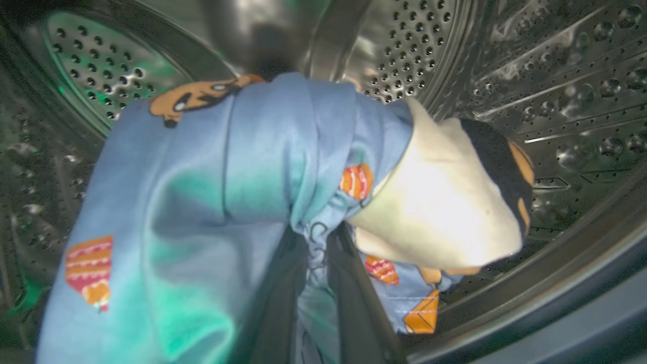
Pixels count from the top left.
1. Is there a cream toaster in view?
No, there is not.
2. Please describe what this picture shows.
A dark gripper reaches toward a bundle of patterned fabric inside a perforated metal drum.
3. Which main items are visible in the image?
Patterned fabric, a metal drum, and gripper fingers
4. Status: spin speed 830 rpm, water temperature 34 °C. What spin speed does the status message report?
830 rpm
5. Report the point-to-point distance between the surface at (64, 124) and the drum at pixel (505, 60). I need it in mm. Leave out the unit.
481
